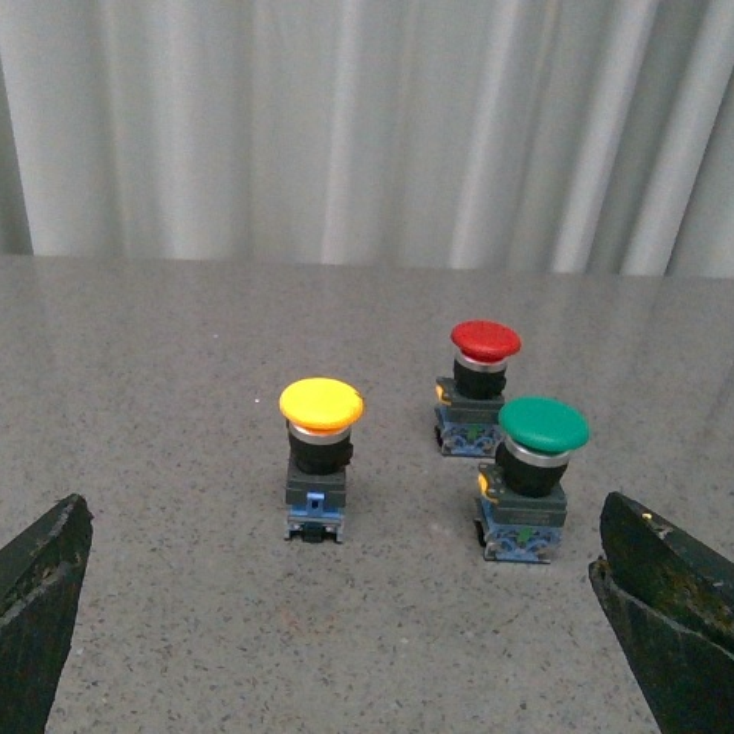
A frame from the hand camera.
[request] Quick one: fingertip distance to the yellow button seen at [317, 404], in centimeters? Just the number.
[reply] 18.0
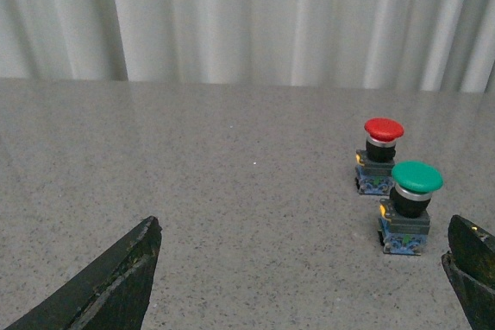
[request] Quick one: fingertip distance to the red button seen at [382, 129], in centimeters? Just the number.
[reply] 25.9
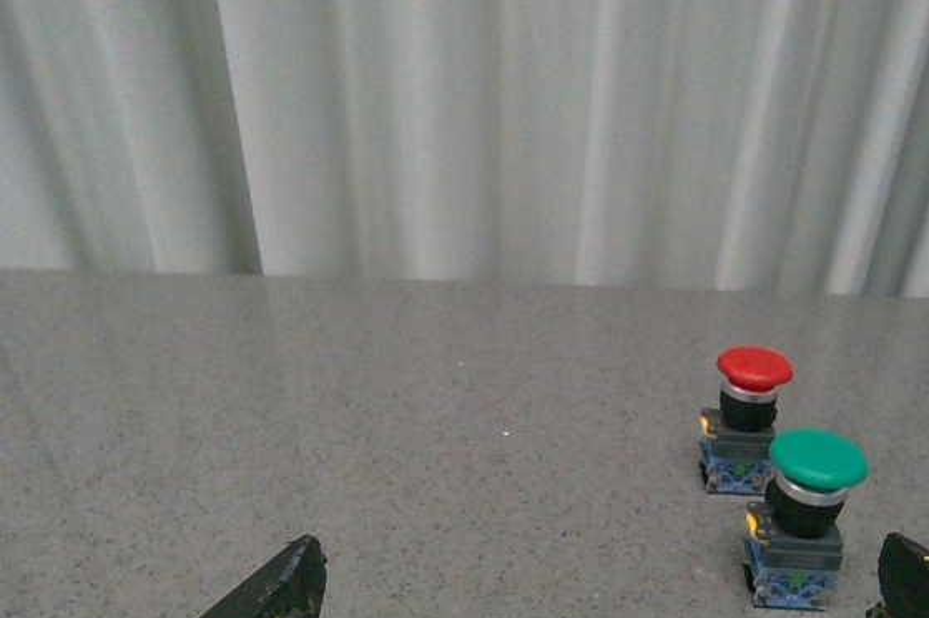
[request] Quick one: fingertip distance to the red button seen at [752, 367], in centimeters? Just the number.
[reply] 26.0
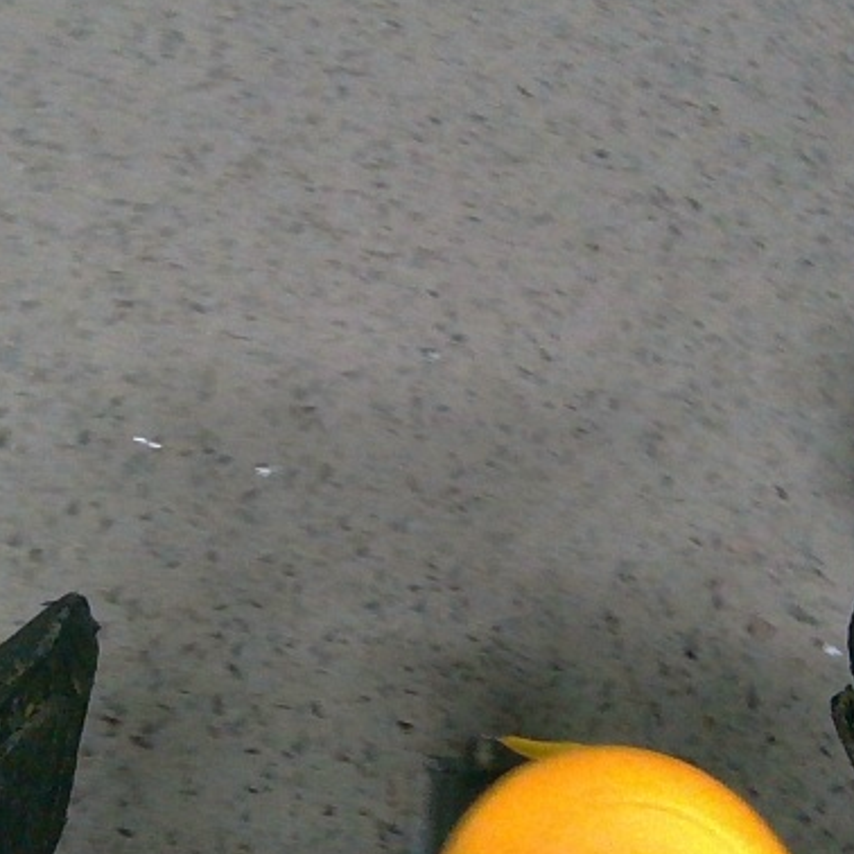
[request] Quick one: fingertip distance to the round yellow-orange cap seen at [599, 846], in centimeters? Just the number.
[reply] 2.9
